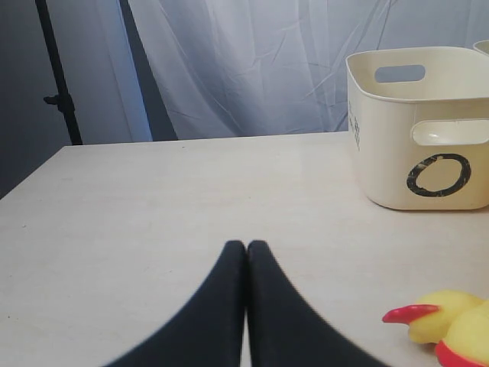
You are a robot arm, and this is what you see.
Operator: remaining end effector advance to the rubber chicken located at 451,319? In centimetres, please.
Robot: 10.9 centimetres in the pointing direction.
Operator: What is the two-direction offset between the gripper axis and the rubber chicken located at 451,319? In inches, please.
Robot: It's 5.6 inches right and 4.7 inches down.
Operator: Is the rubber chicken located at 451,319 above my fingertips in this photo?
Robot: No.
